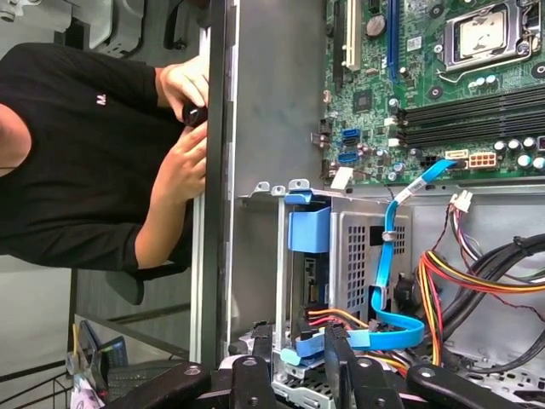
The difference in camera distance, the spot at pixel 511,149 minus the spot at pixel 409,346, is 3.8 inches.
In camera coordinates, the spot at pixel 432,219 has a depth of 12.3 inches.
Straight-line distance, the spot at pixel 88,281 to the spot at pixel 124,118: 94.5 inches.
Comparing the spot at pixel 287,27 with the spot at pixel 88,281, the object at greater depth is the spot at pixel 88,281.
